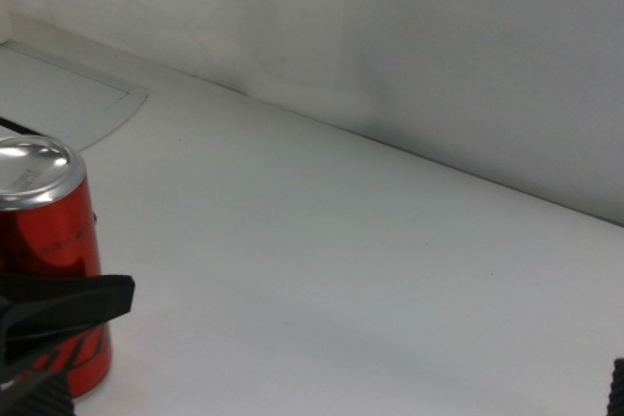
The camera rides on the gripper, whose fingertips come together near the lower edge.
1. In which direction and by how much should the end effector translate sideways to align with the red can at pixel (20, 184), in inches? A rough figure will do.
left: 6 in
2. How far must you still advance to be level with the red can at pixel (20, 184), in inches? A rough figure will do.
7 in
